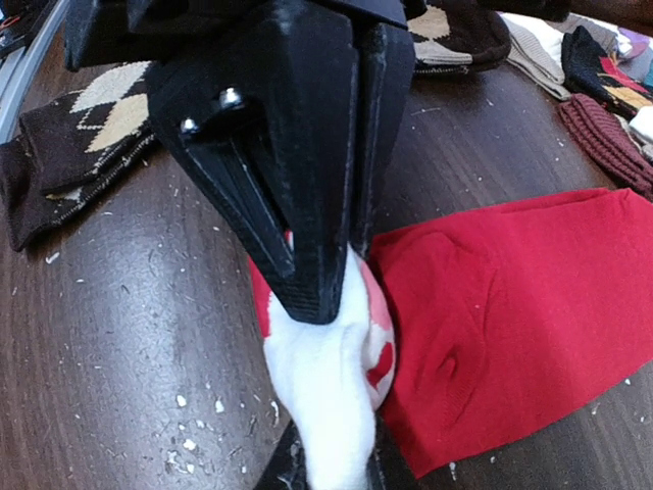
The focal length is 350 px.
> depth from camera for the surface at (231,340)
0.109 m
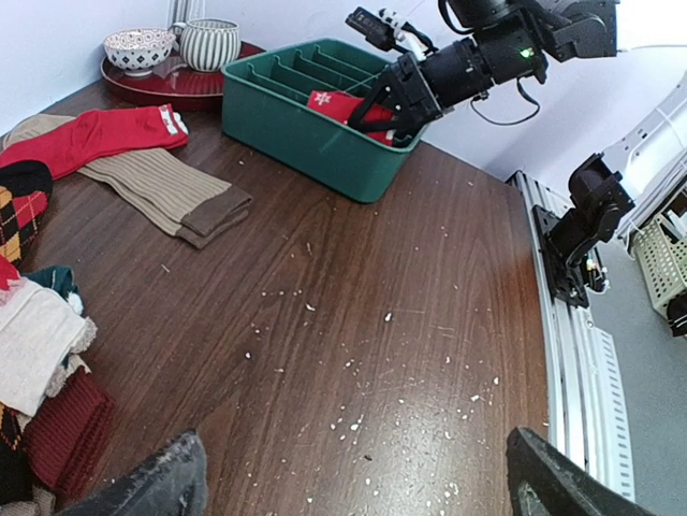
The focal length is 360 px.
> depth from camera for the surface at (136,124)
0.340 m
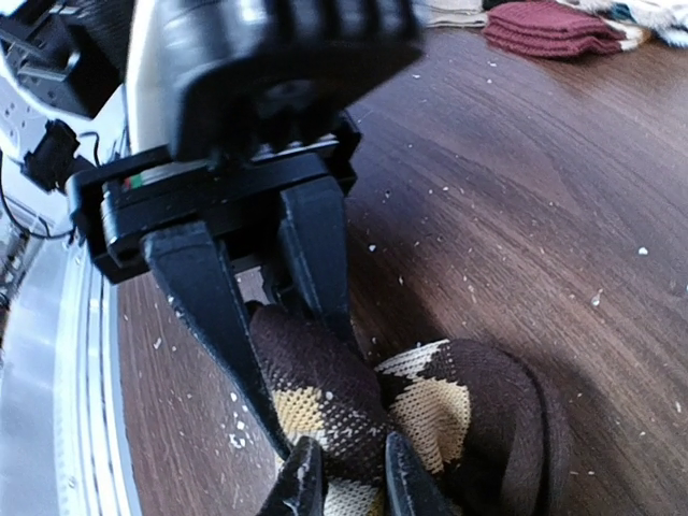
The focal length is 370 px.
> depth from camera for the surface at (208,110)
0.051 m
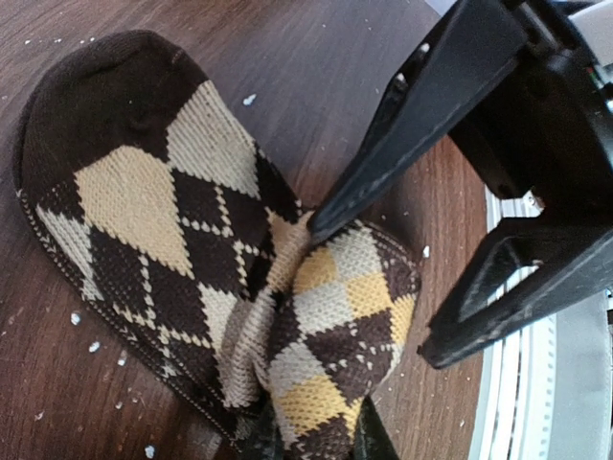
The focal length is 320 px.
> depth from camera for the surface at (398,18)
0.253 m
